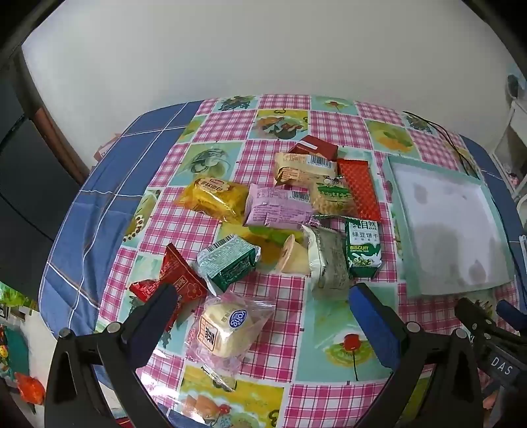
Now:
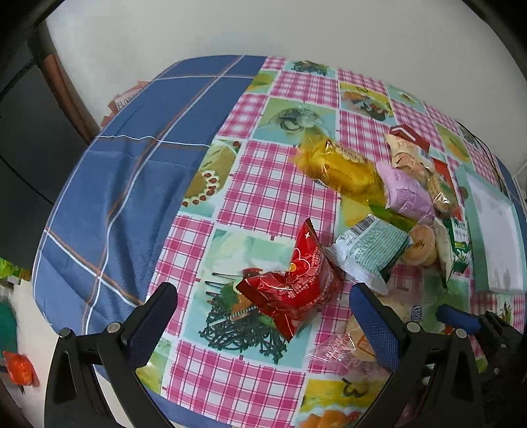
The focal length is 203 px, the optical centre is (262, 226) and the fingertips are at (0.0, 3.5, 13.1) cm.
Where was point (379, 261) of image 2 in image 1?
[212, 271]
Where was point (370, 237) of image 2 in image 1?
[218, 253]
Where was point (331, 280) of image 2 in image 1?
[194, 287]
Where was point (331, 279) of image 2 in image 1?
[194, 286]
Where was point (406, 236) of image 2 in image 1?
[252, 248]
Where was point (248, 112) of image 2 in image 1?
[172, 162]
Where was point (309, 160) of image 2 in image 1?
[192, 197]
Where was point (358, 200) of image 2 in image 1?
[237, 221]
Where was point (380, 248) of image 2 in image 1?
[219, 261]
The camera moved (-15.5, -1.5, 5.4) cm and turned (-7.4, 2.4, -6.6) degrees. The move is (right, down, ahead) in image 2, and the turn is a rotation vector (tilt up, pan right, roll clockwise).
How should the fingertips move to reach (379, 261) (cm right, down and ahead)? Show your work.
Match in image 1: (212, 271)
Lens distortion: too large to triangulate
Estimated depth ~ 14.2 cm
Right of the camera ~ 9.4 cm
Down from the camera ~ 2.8 cm
Offset = (right, down, depth) - fingertips = (9.4, 2.8, 14.2) - (0.0, 3.5, 13.1) = (9.4, -0.7, 1.1) cm
If I closed now, would that point be between the fingertips? no
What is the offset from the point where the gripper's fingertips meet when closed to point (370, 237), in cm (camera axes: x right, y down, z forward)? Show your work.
Match in image 1: (218, 253)
Lens distortion: too large to triangulate
Estimated depth ~ 16.2 cm
Right of the camera ~ 9.6 cm
Down from the camera ~ 1.0 cm
Offset = (right, down, depth) - fingertips = (9.6, 1.0, 16.2) - (0.0, 3.5, 13.1) = (9.6, -2.5, 3.1) cm
If I closed now, would that point be between the fingertips? no
